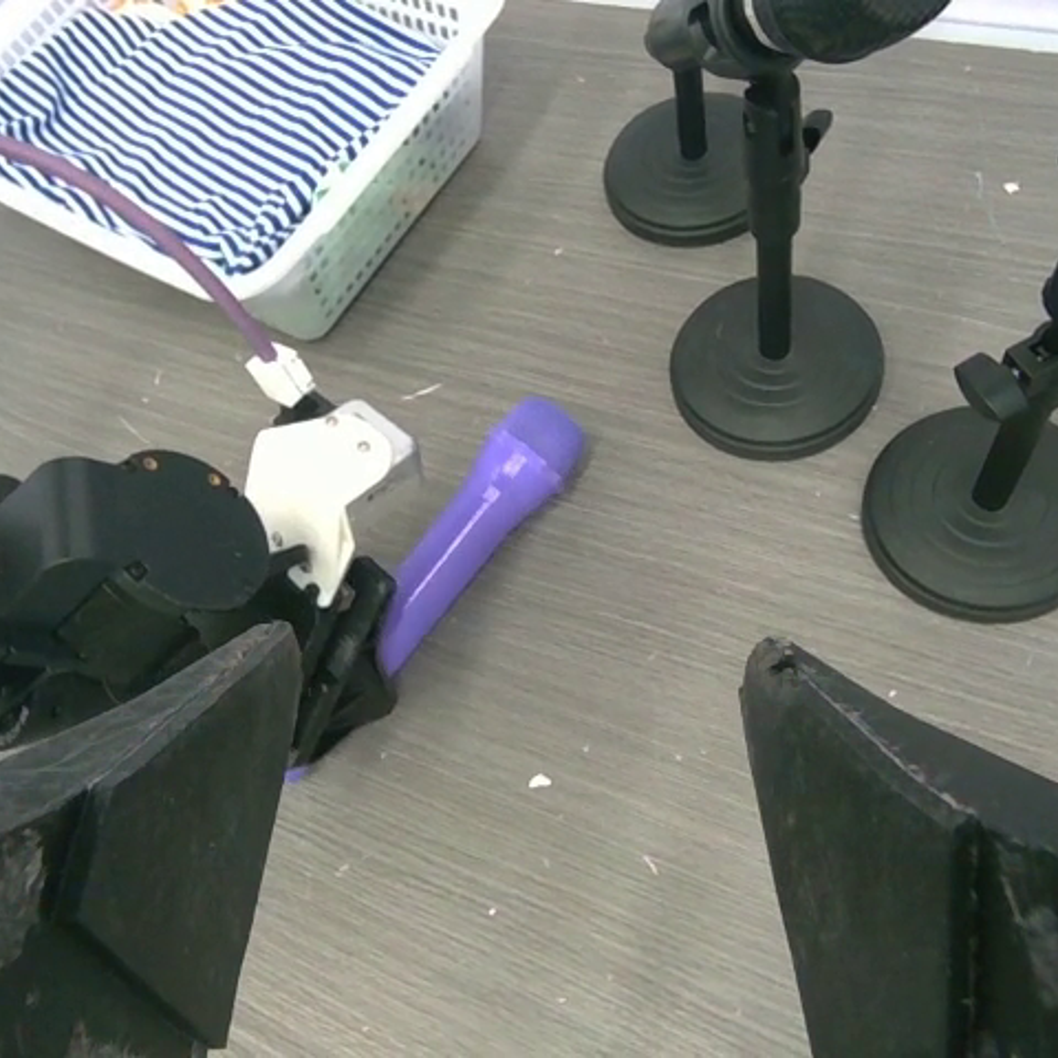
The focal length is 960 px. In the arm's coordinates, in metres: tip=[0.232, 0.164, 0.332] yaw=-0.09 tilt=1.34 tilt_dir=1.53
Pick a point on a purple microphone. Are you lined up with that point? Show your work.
Purple microphone: at (530, 457)
Where the gripper would land if lowered vertically: (685, 890)
Error right in the image ≈ -0.057 m
Error up in the image ≈ 0.200 m
Image right, in the arm's axes = (cos(yaw), sin(yaw)) = (cos(-0.09), sin(-0.09)) = (0.996, -0.090)
Image up, in the arm's axes = (-sin(yaw), cos(yaw)) = (0.090, 0.996)
Move = error right · image right + error up · image up = -0.057 · (0.996, -0.090) + 0.200 · (0.090, 0.996) = (-0.039, 0.204) m
New position = tip + move = (0.232, 0.164) + (-0.039, 0.204) = (0.193, 0.368) m
Length of the move = √((-0.039)² + 0.204²) = 0.208 m
Lined up (within 0.02 m)? 0.208 ≥ 0.02, so no
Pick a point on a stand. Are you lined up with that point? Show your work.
Stand: at (776, 358)
Where the gripper would land if lowered vertically: (685, 890)
Error right in the image ≈ 0.070 m
Error up in the image ≈ 0.258 m
Image right, in the arm's axes = (cos(yaw), sin(yaw)) = (cos(-0.09), sin(-0.09)) = (0.996, -0.090)
Image up, in the arm's axes = (-sin(yaw), cos(yaw)) = (0.090, 0.996)
Move = error right · image right + error up · image up = 0.070 · (0.996, -0.090) + 0.258 · (0.090, 0.996) = (0.093, 0.251) m
New position = tip + move = (0.232, 0.164) + (0.093, 0.251) = (0.325, 0.415) m
Length of the move = √(0.093² + 0.251²) = 0.268 m
Lined up (within 0.02 m)? 0.268 ≥ 0.02, so no
